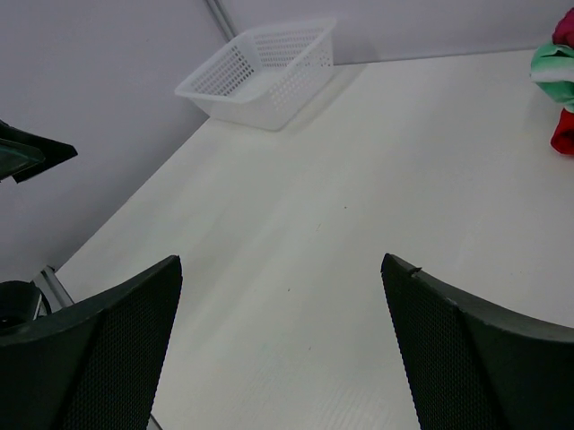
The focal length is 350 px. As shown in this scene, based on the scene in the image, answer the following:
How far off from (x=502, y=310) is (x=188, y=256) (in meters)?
0.520

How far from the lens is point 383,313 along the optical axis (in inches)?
13.99

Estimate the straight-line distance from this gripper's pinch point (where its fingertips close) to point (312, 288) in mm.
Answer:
276

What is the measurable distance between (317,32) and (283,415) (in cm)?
70.5

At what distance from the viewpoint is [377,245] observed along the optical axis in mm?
413

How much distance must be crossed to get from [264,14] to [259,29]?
0.034 m

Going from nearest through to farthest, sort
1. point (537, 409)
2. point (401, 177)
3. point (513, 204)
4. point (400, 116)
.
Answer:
point (537, 409)
point (513, 204)
point (401, 177)
point (400, 116)

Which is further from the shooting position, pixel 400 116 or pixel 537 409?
pixel 400 116

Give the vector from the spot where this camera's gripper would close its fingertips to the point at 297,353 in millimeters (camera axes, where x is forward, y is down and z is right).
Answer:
(222, 125, 15)

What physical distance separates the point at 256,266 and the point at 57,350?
41.4 cm

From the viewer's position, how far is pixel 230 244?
1.758 ft

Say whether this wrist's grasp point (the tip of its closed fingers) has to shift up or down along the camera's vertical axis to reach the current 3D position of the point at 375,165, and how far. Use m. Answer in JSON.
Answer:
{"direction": "up", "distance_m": 0.094}

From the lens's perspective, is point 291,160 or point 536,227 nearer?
point 536,227

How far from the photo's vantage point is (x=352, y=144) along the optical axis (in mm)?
559

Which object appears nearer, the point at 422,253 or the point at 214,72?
the point at 422,253

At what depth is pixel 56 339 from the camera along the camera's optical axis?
7.0 centimetres

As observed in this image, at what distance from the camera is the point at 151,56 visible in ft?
2.713

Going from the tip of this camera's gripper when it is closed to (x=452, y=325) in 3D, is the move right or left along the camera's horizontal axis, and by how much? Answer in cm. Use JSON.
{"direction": "right", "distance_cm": 4.4}

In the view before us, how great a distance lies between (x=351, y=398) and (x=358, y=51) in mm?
677

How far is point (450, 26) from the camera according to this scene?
59.2cm

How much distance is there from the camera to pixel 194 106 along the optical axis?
933 millimetres

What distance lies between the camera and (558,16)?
49.7 centimetres

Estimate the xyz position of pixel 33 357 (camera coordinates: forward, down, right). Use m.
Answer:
(0.062, 0.026, -0.045)

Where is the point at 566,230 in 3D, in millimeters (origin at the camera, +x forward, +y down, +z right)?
(326, 14, 264)

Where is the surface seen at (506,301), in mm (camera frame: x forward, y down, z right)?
(311, 77, 198)

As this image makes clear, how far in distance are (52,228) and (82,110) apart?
0.270 metres

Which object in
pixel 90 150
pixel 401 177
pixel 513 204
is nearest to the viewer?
pixel 513 204
